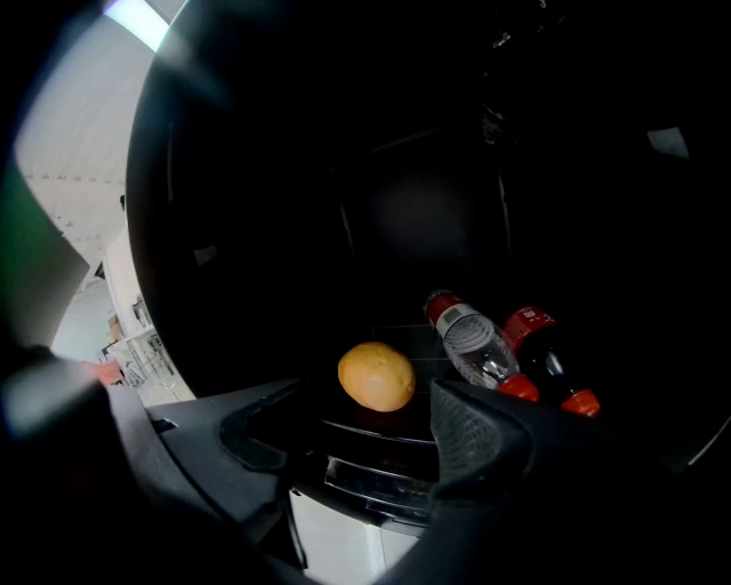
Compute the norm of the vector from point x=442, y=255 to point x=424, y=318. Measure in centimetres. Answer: 12.4
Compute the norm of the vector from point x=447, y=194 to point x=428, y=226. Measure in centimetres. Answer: 6.1
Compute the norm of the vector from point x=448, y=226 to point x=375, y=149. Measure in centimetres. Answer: 18.9
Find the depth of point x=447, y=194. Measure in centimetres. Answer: 24.2
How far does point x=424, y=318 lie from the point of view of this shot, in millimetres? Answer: 326
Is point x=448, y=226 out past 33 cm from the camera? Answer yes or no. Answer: No
